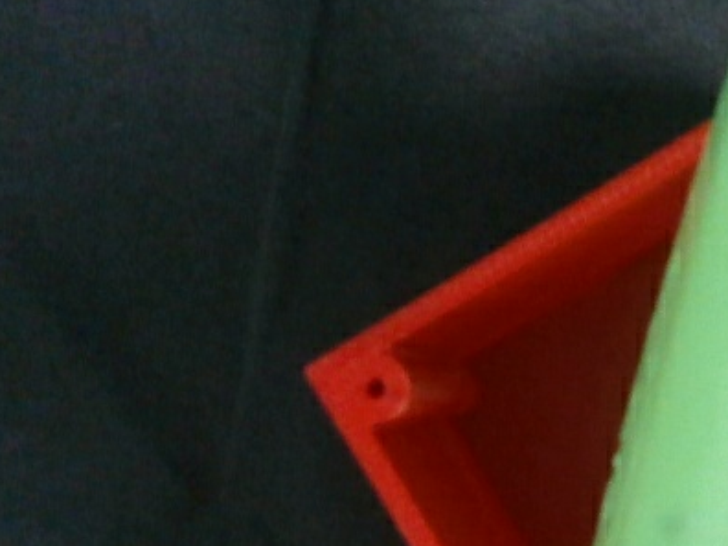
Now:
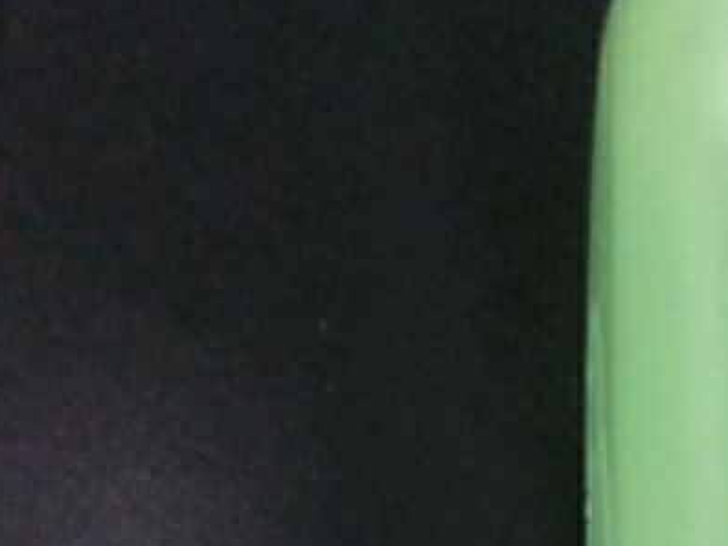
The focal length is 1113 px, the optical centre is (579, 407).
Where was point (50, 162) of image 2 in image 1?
out of view
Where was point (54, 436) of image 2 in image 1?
out of view
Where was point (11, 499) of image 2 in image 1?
out of view
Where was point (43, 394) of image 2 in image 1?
out of view
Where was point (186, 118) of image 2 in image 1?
out of view
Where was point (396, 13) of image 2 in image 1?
out of view
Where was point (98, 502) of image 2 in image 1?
out of view
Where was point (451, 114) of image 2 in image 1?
out of view
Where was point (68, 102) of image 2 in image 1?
out of view
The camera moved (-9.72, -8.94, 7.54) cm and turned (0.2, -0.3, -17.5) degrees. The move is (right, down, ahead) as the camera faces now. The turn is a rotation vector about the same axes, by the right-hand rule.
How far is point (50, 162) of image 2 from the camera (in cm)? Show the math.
Match in image 1: out of view, so can't triangulate
Depth by eye ~ 14.9 cm
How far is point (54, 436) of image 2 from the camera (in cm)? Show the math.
Match in image 1: out of view, so can't triangulate
Depth by eye ~ 14.9 cm
